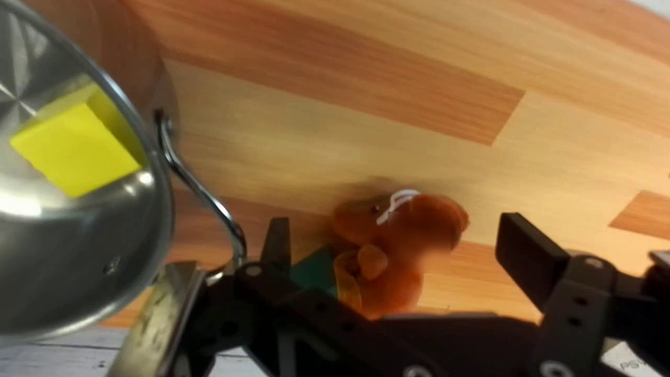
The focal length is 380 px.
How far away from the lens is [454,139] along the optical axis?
182 millimetres

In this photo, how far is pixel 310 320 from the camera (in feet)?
0.278

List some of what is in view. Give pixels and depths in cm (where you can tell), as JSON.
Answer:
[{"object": "silver pot", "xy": [100, 273]}, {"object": "brown doll", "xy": [426, 220], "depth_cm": 18.0}, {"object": "yellow block", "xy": [76, 149]}]

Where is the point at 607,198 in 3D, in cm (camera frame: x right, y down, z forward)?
(15.4, 0.6, 21.7)

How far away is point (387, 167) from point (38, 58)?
0.145 metres

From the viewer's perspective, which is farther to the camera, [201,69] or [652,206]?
[652,206]

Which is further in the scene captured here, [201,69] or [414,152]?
[414,152]

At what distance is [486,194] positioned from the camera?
0.670ft

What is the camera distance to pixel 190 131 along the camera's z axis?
164 mm

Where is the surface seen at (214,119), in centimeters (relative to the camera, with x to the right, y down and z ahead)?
(-5.1, -2.9, 16.2)

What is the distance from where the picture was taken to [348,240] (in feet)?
0.693

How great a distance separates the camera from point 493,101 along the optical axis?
17.3 cm

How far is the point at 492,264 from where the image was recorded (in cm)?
23.7

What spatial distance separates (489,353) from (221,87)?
0.430 feet

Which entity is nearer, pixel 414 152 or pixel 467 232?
pixel 414 152

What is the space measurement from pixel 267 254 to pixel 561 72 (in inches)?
5.84

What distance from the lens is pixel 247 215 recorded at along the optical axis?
0.193 m

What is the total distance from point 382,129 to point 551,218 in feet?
0.395
